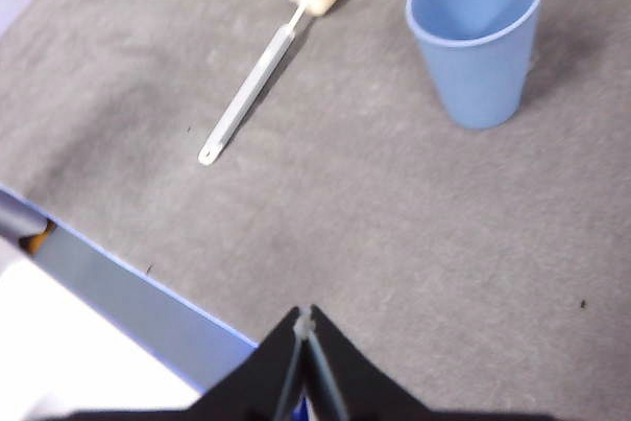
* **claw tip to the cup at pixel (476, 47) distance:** 23 cm
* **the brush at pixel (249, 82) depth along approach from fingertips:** 38 cm
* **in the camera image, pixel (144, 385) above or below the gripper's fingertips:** below
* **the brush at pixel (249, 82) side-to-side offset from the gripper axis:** 6 cm left
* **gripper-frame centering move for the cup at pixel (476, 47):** 10 cm right / 7 cm up
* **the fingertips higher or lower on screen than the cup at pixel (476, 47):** lower
